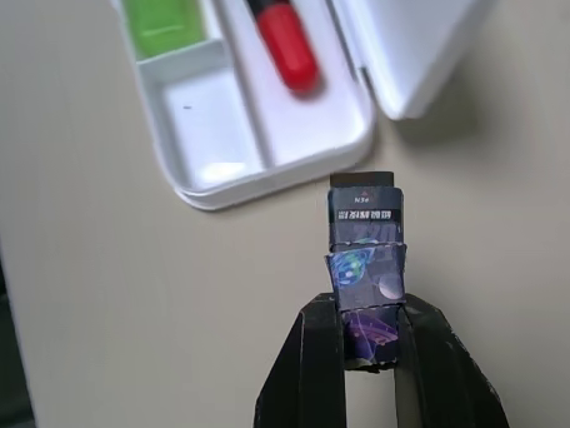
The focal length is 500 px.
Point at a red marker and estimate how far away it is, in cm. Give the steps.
Location: (280, 26)
Edges: (265, 41), (302, 24)
Span in the image = sqrt((302 - 265)^2 + (41 - 24)^2) = 41 px
Physical span ≈ 1.6 cm
Distance from the camera = focal length * physical span / span in the image = 500 * 1.6 / 41 = 19.5 cm
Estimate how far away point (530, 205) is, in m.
0.198
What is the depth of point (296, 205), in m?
0.204
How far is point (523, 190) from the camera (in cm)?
20.0
